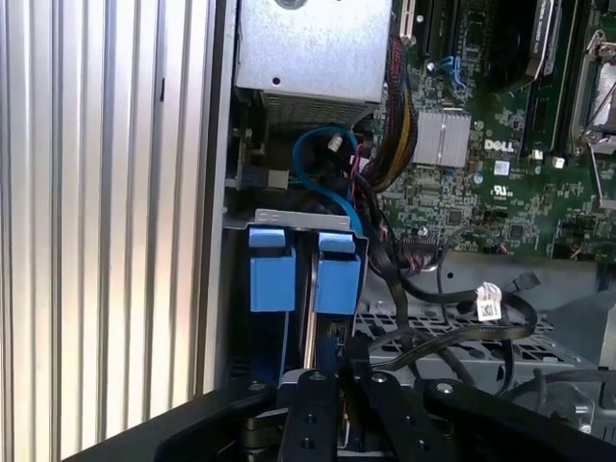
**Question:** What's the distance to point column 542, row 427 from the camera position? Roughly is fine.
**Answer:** About 9cm.

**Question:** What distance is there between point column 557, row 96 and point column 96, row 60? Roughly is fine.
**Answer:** About 36cm.

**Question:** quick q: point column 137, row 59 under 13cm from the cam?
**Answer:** No.

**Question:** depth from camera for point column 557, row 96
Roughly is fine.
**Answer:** About 29cm.

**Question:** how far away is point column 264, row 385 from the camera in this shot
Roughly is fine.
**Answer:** About 11cm.

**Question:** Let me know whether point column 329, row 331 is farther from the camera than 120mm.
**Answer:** Yes.

